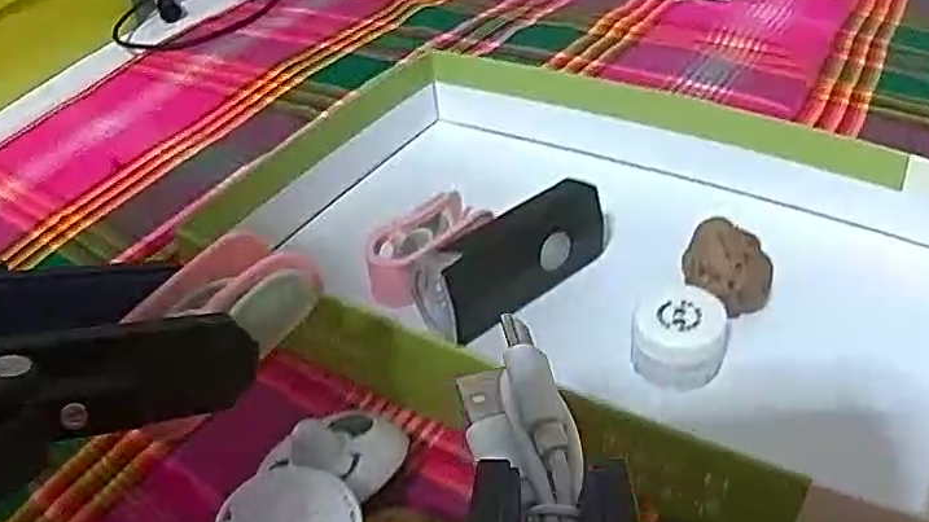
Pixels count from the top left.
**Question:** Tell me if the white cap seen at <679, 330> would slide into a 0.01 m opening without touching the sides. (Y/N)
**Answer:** N.

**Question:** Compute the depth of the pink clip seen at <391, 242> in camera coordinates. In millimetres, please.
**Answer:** That's 261 mm.

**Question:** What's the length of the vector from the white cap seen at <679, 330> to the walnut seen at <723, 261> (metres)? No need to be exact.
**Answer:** Just about 0.03 m.

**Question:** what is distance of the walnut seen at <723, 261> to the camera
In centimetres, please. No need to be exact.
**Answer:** It's roughly 23 cm from the lens.

